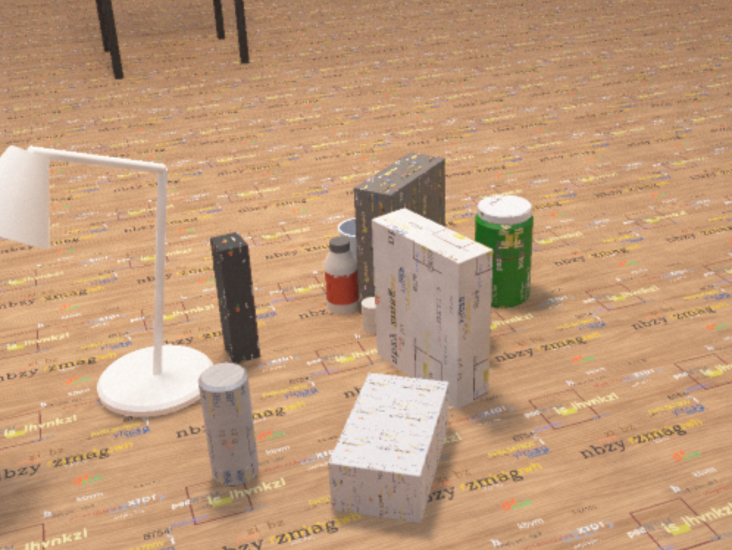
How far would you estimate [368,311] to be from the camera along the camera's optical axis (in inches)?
48.67

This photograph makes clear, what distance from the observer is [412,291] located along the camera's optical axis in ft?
3.557

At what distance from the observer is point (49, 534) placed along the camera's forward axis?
0.920 meters

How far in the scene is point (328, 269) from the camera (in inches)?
50.29

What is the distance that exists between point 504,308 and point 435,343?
0.842 feet

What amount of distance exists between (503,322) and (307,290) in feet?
1.023

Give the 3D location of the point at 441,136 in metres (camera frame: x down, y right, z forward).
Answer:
(-0.318, 0.173, 2.005)

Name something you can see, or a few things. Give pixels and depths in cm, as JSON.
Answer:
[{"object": "box", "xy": [235, 296], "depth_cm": 115.1}, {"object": "can", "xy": [228, 424], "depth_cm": 93.1}, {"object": "jar", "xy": [509, 246], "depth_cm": 124.8}]

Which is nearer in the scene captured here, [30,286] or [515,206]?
[515,206]

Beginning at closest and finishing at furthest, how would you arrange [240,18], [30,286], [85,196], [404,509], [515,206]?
[404,509] → [515,206] → [30,286] → [85,196] → [240,18]

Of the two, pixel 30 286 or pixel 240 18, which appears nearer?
pixel 30 286

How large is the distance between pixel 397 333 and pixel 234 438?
0.946ft

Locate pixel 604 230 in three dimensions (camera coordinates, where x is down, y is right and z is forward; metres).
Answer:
(-0.078, 0.415, 1.527)

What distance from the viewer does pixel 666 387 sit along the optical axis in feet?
3.641

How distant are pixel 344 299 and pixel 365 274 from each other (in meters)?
0.056

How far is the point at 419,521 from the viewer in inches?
35.93

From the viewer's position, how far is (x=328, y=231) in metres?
1.566

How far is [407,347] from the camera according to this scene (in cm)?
113.2
